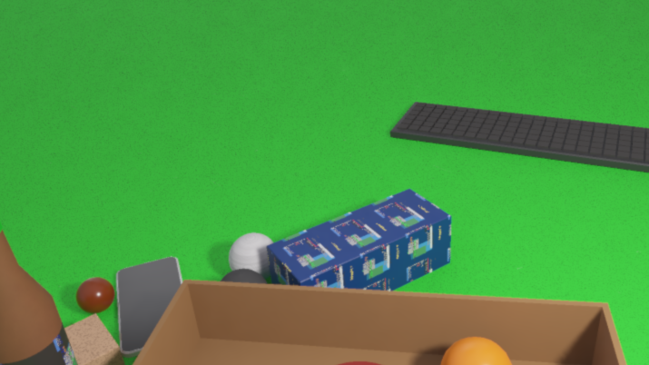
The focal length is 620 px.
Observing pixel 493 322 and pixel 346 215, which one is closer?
pixel 493 322

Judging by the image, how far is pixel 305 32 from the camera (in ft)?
5.25

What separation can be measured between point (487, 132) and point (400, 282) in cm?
38.9

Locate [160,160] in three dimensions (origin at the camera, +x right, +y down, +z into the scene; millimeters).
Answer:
(-267, -37, 1023)

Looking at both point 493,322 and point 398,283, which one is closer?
point 493,322

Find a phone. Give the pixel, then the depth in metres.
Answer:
(144,300), 0.705 metres

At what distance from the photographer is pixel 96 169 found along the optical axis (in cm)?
101.2

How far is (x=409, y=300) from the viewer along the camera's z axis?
57.6cm

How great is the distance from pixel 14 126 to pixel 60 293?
1.888 ft

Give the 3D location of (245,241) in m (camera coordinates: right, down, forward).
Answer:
(-0.089, 0.067, 0.704)

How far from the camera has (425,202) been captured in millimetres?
722

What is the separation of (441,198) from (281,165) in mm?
264

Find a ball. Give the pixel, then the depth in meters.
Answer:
[250, 253], 0.696 meters

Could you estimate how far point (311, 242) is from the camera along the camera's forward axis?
26.44 inches

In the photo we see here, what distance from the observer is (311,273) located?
0.63 m

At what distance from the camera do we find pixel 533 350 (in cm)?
57.9

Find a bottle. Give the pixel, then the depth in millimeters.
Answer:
(13, 312), 477 millimeters

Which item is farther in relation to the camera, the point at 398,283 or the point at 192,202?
the point at 192,202

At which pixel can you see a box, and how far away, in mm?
[367,247], 656 mm

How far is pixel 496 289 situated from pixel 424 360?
5.39 inches

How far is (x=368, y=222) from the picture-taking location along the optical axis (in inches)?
27.39
